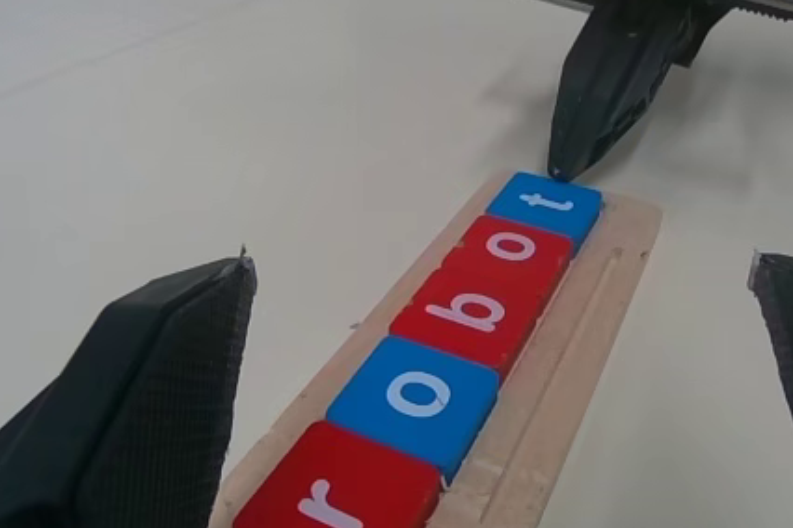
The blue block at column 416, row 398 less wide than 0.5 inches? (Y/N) N
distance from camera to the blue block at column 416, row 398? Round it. Estimated at 7 inches.
